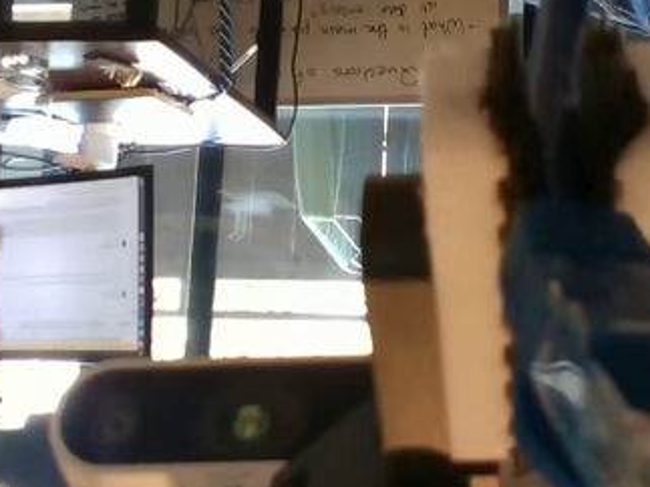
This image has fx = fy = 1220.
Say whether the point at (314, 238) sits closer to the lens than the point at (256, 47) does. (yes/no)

no

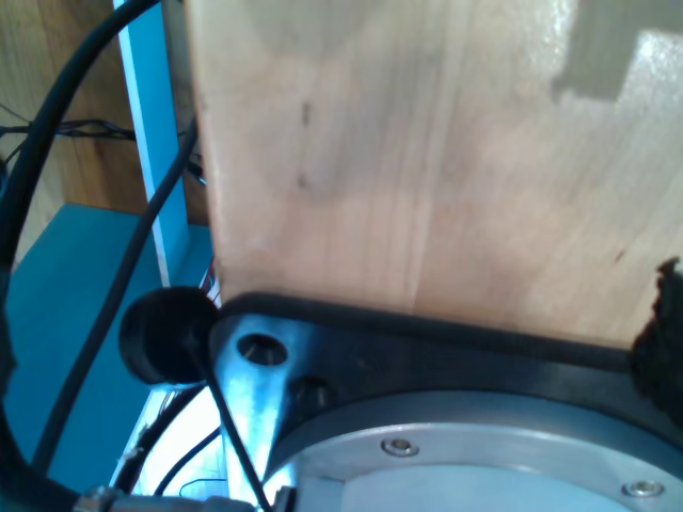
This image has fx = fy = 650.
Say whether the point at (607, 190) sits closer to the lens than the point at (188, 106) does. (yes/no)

yes

